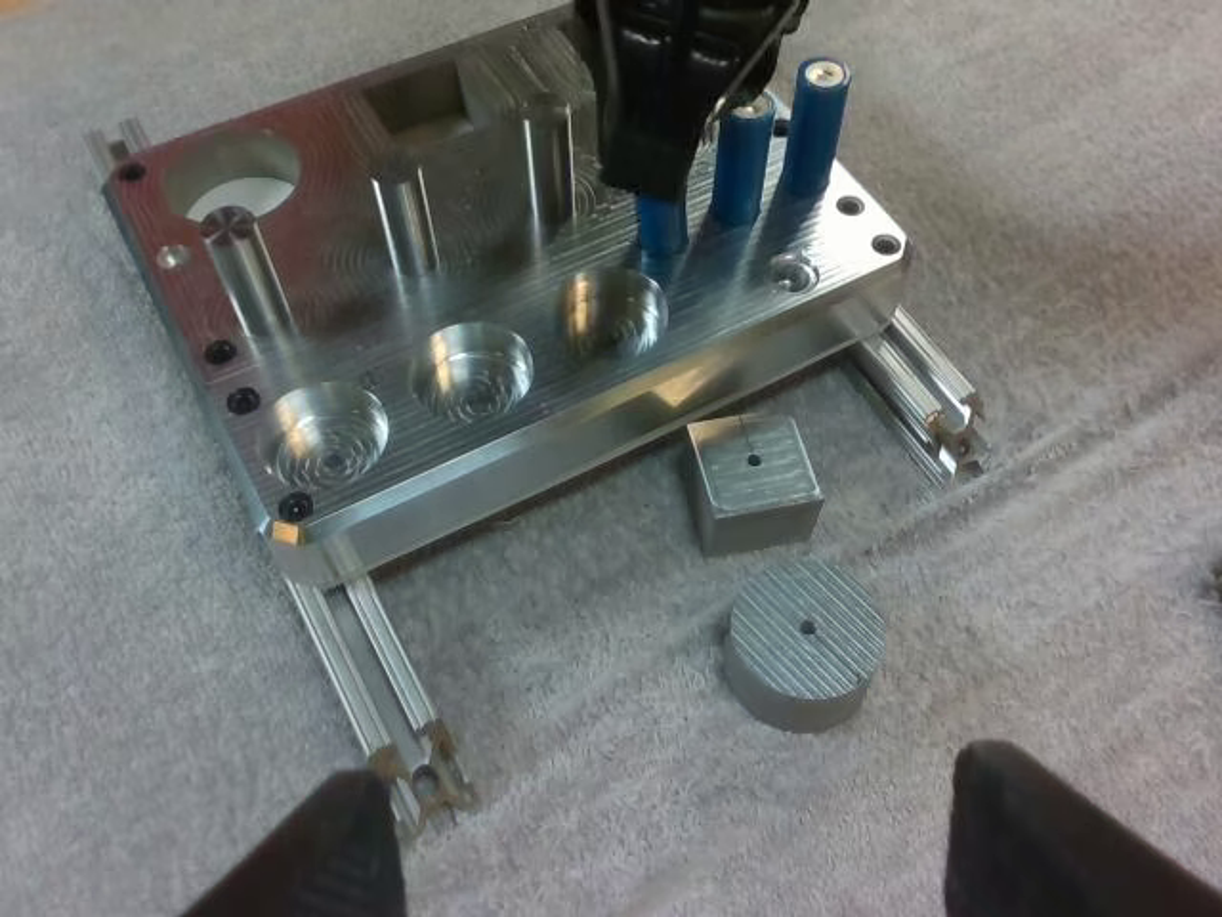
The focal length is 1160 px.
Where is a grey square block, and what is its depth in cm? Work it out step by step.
Position in the image: (755, 484)
Edges: (743, 414), (765, 546)
Span in pixels = sqrt((765 - 743)^2 + (546 - 414)^2) = 134 px
True span: about 4.7 cm
Distance from the camera = focal length * true span / span in pixels = 1160 * 4.7 / 134 = 40.7 cm
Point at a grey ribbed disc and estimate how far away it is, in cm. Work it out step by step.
Position in the image: (802, 640)
Edges: (769, 725), (832, 569)
Span in pixels = sqrt((832 - 769)^2 + (725 - 569)^2) = 168 px
True span: about 5.4 cm
Distance from the camera = focal length * true span / span in pixels = 1160 * 5.4 / 168 = 37.3 cm
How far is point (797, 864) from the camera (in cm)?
35.6
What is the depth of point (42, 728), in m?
0.376
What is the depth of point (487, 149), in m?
0.435
